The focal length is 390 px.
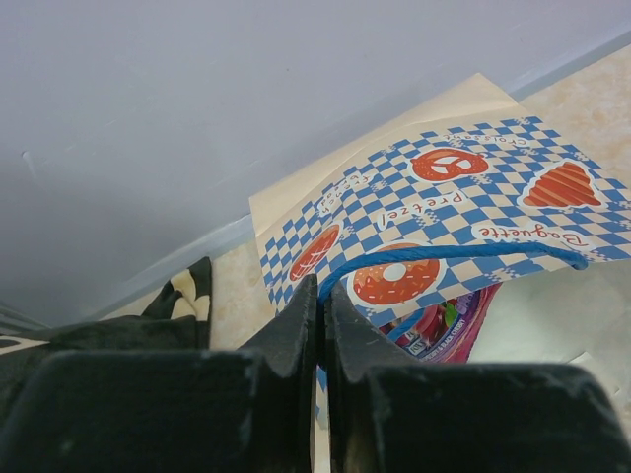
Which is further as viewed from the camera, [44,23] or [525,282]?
[525,282]

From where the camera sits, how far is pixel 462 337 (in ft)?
1.152

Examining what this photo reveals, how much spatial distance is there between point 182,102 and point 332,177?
0.680 ft

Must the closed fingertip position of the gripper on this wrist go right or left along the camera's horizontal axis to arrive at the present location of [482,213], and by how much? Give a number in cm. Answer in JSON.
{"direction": "right", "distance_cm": 9.4}

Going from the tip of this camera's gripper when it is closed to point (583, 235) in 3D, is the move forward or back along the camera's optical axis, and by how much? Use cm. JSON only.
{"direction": "forward", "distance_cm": 5.4}

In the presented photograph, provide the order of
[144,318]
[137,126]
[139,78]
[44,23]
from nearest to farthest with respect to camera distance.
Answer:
[44,23] → [139,78] → [137,126] → [144,318]

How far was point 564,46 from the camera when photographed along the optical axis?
1.728 feet

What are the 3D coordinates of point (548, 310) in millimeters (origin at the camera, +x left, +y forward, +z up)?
(-240, 401, -77)

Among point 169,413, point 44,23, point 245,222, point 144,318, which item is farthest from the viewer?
point 245,222

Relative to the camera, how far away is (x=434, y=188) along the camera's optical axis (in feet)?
0.848

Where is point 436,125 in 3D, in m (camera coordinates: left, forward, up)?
(-0.099, 0.327, 0.095)

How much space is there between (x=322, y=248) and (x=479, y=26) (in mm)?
380

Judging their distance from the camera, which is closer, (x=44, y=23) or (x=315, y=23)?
(x=44, y=23)

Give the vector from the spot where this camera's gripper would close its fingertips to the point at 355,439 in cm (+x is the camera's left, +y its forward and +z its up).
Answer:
(-0.3, -10.2, -0.6)

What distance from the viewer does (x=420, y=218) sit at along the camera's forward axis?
0.240 m

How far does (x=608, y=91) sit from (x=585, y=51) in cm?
8.1

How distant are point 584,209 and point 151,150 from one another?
1.418 feet

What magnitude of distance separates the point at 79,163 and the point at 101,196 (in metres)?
0.054

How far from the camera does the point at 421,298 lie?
0.188 meters

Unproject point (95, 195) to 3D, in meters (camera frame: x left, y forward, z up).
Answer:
(0.280, 0.475, 0.052)

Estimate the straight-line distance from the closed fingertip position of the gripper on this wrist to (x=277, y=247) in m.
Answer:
0.183

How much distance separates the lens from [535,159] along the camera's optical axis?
0.265 m

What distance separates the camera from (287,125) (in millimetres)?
487

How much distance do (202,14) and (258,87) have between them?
9.5 cm

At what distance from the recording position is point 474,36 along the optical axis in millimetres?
473

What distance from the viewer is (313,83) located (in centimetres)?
45.5

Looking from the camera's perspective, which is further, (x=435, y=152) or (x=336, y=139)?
(x=336, y=139)
